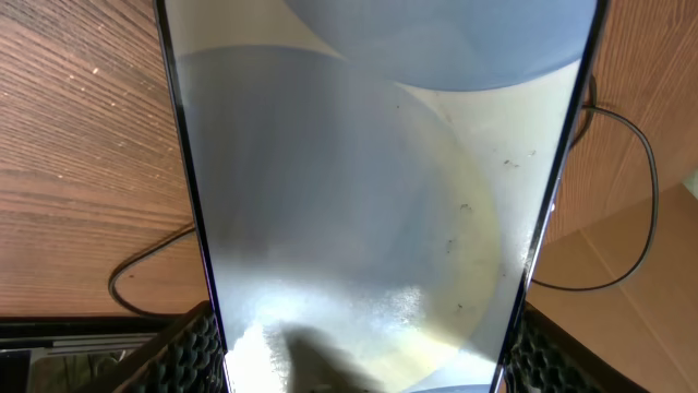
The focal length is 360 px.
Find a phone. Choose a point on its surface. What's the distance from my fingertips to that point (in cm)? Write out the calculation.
Where the fingertips would meet: pixel (346, 322), depth: about 9.5 cm
Phone: pixel (376, 112), depth: about 6.5 cm
Ahead = object depth - fingertip depth = 6.5 - 9.5 = -3.0 cm
Right of the fingertips: about 0.6 cm
Down from the fingertips: about -4.9 cm
Straight-line distance = sqrt(ahead^2 + right^2 + down^2) = sqrt((-3.0)^2 + 0.6^2 + (-4.9)^2) = 5.8 cm
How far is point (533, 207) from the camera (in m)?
0.071
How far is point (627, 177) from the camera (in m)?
0.568
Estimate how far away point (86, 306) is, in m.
0.341
